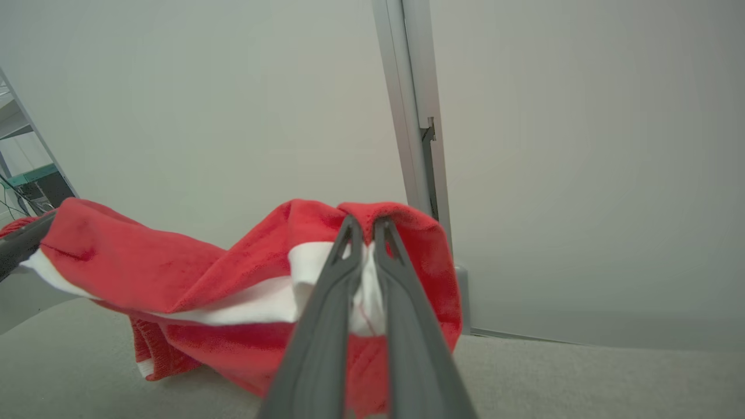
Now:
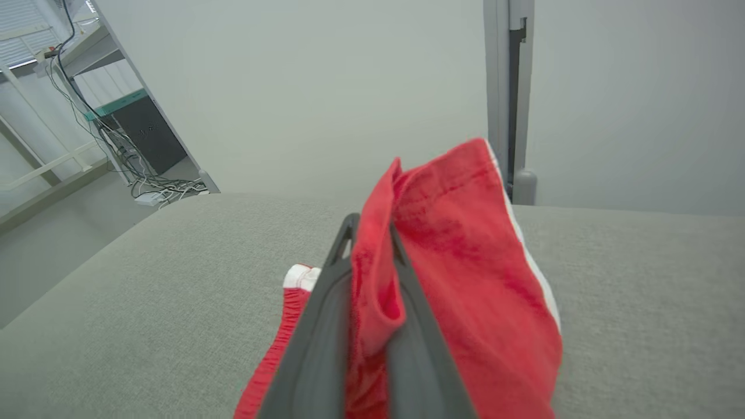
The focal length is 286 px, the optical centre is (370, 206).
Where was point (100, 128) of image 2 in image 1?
[20, 196]
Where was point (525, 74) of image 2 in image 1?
[440, 170]
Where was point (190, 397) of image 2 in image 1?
out of view
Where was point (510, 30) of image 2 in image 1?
[420, 128]
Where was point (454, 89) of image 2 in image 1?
[373, 182]
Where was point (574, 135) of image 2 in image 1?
[496, 230]
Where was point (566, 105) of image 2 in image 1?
[483, 200]
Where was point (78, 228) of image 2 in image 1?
out of view
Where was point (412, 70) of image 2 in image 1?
[329, 162]
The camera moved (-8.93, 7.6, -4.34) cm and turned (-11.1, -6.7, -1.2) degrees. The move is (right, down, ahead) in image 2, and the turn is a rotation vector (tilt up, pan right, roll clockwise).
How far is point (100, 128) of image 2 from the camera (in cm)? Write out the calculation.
Match in image 1: (20, 196)
Lens distortion: too large to triangulate
Estimated depth ≈ 153.4 cm
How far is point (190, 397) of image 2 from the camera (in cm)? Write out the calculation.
Match in image 1: out of view, so can't triangulate
Estimated depth ≈ 20.8 cm
